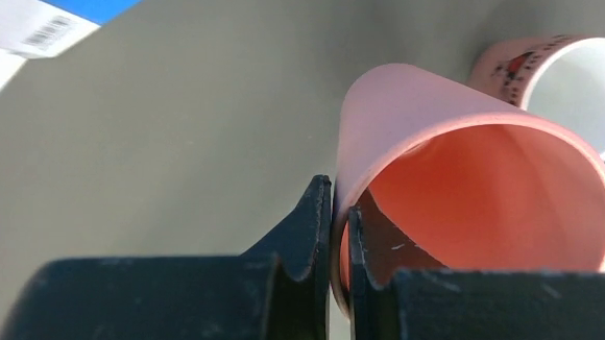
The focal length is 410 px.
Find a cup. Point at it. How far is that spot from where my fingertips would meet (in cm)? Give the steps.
Where the fingertips would meet: pixel (340, 184), depth ≈ 14.9 cm
Cup: pixel (491, 186), depth ≈ 16.9 cm
Forward = object depth - fingertip depth = 16.9 - 14.9 = 2.0 cm
Right of the fingertips ≈ 6.3 cm
Down from the fingertips ≈ 0.3 cm
Straight-line distance = √(forward² + right² + down²) = √(2.0² + 6.3² + 0.3²) = 6.6 cm
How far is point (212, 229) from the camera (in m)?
0.298
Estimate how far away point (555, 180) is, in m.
0.137
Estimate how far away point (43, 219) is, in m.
0.282
